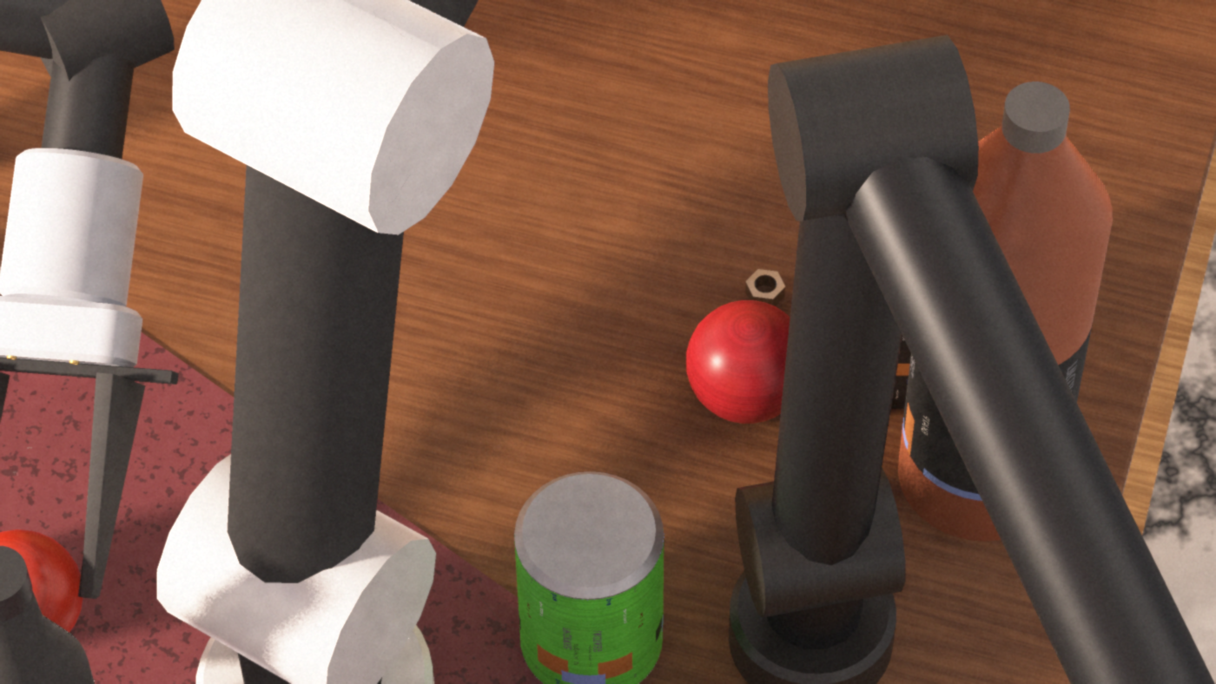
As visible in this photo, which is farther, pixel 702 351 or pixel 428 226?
pixel 428 226

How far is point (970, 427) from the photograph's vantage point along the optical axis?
127.1 centimetres

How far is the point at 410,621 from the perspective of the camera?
5.181 feet

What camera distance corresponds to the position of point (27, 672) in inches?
58.64

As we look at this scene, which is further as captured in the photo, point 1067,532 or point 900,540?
point 900,540

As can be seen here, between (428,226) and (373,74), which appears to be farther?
(428,226)

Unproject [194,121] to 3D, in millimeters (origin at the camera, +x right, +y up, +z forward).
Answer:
(-171, 91, 1344)

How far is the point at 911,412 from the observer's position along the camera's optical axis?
1687 millimetres

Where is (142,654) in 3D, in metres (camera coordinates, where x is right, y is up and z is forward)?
(-0.243, -0.163, 1.690)

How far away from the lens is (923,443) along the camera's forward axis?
5.532 ft

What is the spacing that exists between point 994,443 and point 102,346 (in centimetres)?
52.5

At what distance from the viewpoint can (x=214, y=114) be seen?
133.3 cm

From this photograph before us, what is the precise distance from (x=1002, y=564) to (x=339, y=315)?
0.476m

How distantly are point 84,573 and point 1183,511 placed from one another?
49.75 inches

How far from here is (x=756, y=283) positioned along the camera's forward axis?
5.979 feet

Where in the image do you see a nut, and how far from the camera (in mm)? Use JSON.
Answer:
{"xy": [768, 280], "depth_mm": 1823}

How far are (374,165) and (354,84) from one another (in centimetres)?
3.3

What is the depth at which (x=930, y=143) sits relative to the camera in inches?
50.60

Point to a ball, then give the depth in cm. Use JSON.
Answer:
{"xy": [740, 361], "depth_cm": 172.4}
